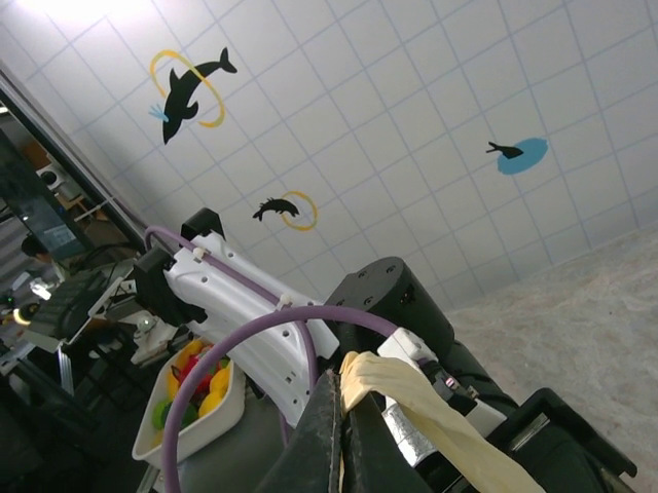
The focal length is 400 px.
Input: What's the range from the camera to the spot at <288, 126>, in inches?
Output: approx. 26.0 inches
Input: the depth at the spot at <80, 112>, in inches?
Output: approx. 26.2 inches
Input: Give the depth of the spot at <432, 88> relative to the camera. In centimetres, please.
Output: approx. 62.5 centimetres
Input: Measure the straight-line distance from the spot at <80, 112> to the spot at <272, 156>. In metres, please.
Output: approx. 0.328 metres
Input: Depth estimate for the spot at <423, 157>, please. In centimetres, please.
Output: approx. 67.5 centimetres
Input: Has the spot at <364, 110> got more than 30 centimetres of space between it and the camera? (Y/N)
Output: Y
